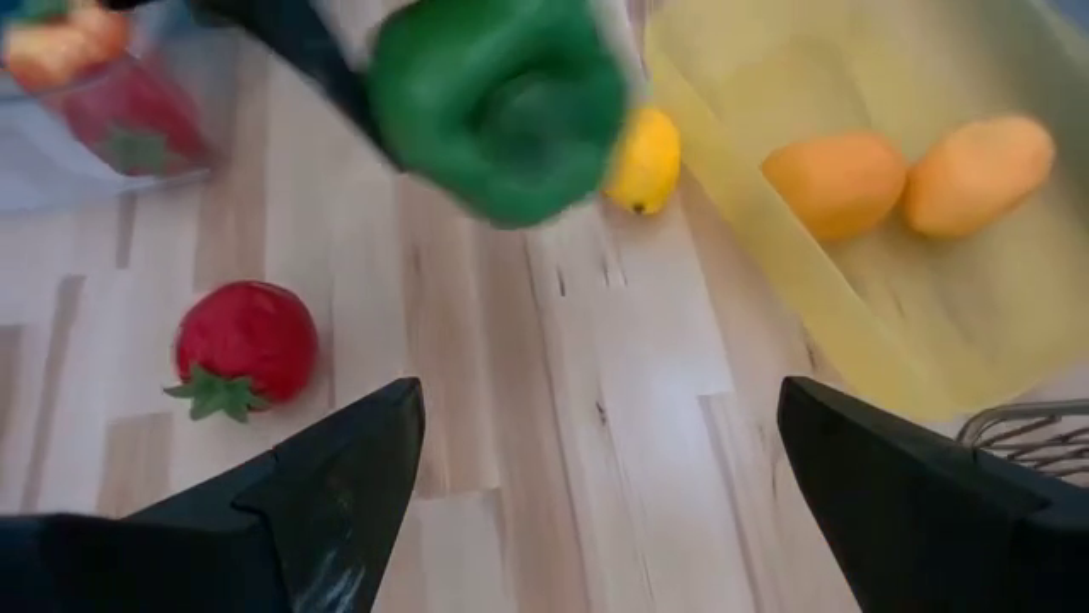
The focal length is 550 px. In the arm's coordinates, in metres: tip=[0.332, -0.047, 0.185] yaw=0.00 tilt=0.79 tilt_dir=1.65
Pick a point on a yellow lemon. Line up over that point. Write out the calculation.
Yellow lemon: at (640, 181)
Spot straight below the gripper: (602, 499)
Gap right in the picture ≈ 0.026 m
Gap up in the picture ≈ 0.165 m
Picture right, in the arm's axes = (cos(yaw), sin(yaw)) = (cos(0.00), sin(0.00)) = (1.000, 0.000)
Picture up, in the arm's axes = (-sin(yaw), cos(yaw)) = (0.000, 1.000)
Move = gap right * picture right + gap up * picture up = 0.026 * (1.000, 0.000) + 0.165 * (0.000, 1.000) = (0.026, 0.165) m
Goal = tip + move = (0.332, -0.047) + (0.026, 0.165) = (0.358, 0.118) m
Length of the move = sqrt(0.026^2 + 0.165^2) = 0.167 m
Lined up already (within 0.02 m)? 0.167 >= 0.02, so no
